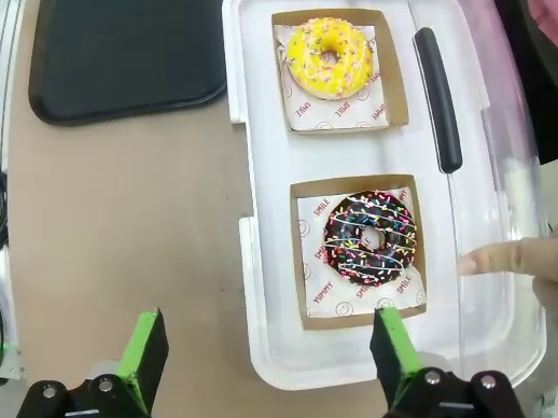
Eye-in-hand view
Please report the distance between the lens and the black tray at (129, 22). Tell me briefly.

Approximately 16.5 inches.

How far away from the viewer does the point at (448, 286) sit? Tell me briefly.

Its depth is about 15.5 inches.

How far does the point at (354, 405) lie from the point of view of this shot? Tell me briefly.

About 15.3 inches.

Give me the direct distance from the point at (410, 151) to the black tray at (129, 22). Tell me briefly.

I get 14.6 inches.

Please tell me the depth of the point at (64, 318) as seen from the camera. Tell me briefly.

Around 15.2 inches.

What's the distance to the point at (203, 97) from the camera position? Tell me briefly.

Close to 16.1 inches.

